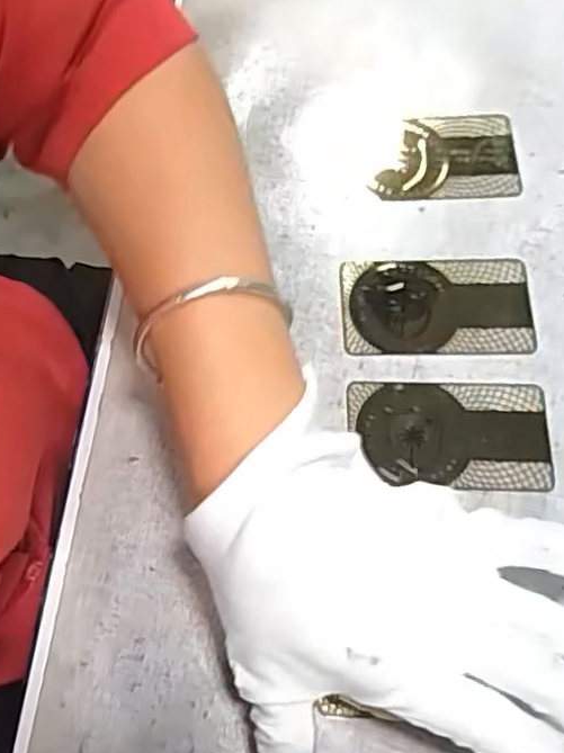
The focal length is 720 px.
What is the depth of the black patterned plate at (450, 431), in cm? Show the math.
Edges: (348, 427), (549, 431)
Real size ~ 8.8 cm
Size in pixels = sqrt((549 - 348)**2 + (431 - 427)**2) = 201 px
Depth = focal length * real size / size in pixels = 720 * 8.8 / 201 = 31.5 cm
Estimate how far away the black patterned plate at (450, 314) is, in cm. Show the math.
Edges: (341, 310), (531, 307)
Real size ~ 8.9 cm
Size in pixels = sqrt((531 - 341)**2 + (310 - 307)**2) = 190 px
Depth = focal length * real size / size in pixels = 720 * 8.9 / 190 = 33.7 cm
